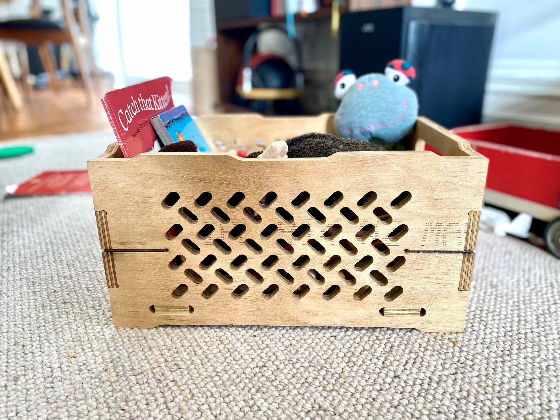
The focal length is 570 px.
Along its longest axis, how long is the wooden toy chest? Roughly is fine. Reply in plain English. The estimated length of the wooden toy chest is 0.42 m.
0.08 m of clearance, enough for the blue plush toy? no
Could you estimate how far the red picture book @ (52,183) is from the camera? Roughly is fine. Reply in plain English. The image puts the red picture book @ (52,183) at a depth of 1.13 m.
